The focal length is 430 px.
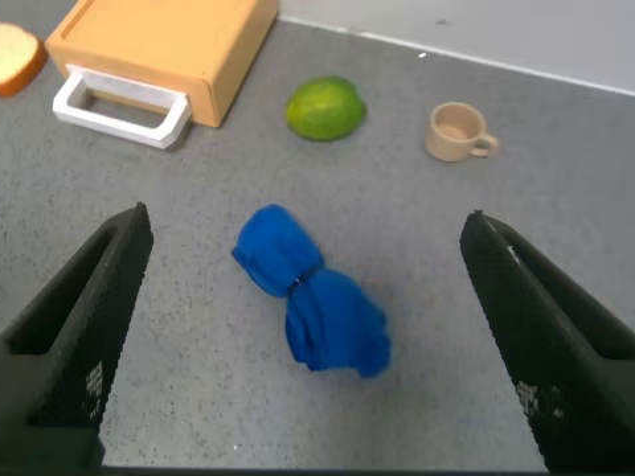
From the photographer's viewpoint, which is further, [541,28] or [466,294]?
[541,28]

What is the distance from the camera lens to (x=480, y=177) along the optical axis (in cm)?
48.2

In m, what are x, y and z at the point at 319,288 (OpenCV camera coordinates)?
(0.001, 0.043, 0.367)

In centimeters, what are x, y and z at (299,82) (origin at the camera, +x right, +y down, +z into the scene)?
(-2.3, -19.1, 52.9)

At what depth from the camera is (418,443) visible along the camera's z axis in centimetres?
36.2

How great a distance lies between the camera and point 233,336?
390 mm

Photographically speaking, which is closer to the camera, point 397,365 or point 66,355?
point 66,355

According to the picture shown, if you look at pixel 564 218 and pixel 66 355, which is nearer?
pixel 66 355

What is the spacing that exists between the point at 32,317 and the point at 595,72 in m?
0.633

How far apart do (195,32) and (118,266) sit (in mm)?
441

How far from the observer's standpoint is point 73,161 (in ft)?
1.515

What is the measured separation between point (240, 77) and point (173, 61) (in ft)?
0.282

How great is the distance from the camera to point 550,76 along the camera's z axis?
55.3cm

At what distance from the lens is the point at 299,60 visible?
0.546 metres

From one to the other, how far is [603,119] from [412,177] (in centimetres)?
24.3

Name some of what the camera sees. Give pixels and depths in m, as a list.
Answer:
- bunched blue cloth (314, 307): 0.363 m
- green lime (326, 109): 0.447 m
- small cream cup (461, 130): 0.483 m

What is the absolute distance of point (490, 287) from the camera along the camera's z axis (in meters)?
0.114

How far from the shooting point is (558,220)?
46.5cm
